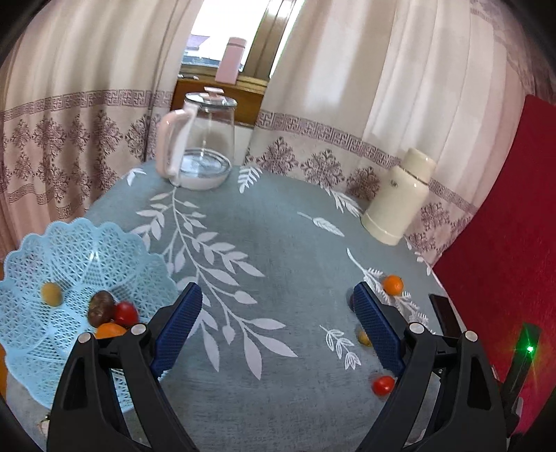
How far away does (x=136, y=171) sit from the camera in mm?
400

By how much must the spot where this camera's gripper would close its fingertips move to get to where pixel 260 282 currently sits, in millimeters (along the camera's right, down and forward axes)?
(-20, 39, 156)

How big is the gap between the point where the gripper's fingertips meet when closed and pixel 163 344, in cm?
7.9

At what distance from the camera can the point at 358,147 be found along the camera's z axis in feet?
1.951

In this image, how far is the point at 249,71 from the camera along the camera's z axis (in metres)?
0.595

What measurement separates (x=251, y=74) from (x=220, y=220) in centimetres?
57.4

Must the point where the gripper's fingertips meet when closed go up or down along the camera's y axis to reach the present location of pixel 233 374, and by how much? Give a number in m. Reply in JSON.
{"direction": "down", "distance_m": 0.111}

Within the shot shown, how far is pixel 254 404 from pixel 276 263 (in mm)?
209

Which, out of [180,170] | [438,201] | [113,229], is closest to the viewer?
[113,229]

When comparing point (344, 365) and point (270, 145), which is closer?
point (344, 365)

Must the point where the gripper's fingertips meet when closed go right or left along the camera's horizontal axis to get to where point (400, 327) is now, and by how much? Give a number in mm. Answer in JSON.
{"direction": "right", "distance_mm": 53}

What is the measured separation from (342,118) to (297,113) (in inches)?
5.37

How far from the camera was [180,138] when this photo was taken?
13.76 inches

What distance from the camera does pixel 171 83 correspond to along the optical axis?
452 millimetres

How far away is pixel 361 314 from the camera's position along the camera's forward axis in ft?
0.325

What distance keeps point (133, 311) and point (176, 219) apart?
0.185 metres

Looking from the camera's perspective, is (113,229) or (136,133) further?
(136,133)

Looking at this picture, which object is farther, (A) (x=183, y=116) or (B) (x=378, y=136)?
(B) (x=378, y=136)

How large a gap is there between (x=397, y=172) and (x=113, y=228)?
0.555m

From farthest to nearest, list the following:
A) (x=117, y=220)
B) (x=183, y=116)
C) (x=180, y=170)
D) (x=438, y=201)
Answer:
1. (x=438, y=201)
2. (x=180, y=170)
3. (x=183, y=116)
4. (x=117, y=220)

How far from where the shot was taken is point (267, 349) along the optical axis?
0.208m

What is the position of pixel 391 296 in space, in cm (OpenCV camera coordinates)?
(21.3, 12.5, 33.8)

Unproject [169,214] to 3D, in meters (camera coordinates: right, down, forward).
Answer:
(-0.178, -0.022, 0.327)

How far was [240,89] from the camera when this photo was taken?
20.49 inches

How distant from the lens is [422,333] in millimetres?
63

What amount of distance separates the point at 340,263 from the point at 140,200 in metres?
0.376

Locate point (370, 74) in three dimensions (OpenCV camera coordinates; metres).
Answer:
(0.278, -0.451, 0.465)
